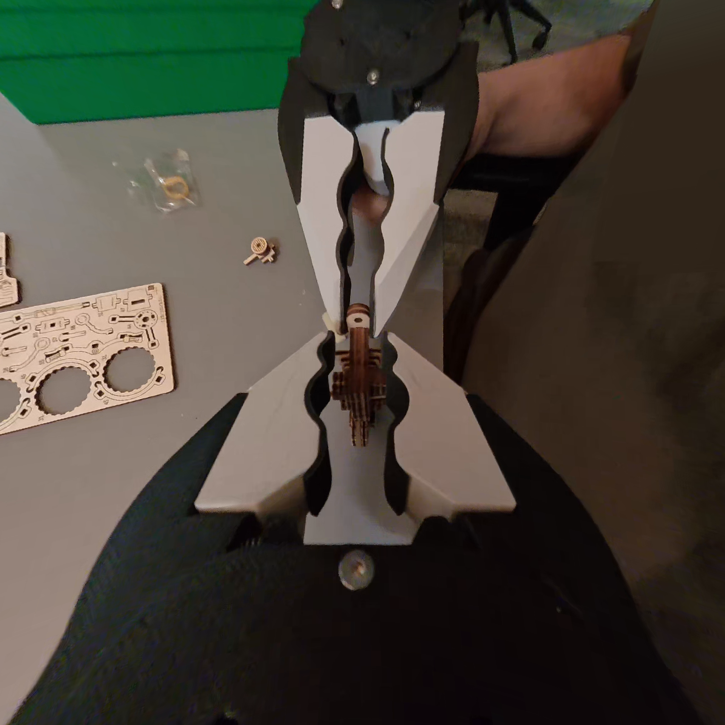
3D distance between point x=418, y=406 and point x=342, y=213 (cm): 10.0
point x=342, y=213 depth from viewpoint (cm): 14.1
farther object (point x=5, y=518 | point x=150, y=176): point x=150, y=176
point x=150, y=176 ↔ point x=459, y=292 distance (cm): 29.6
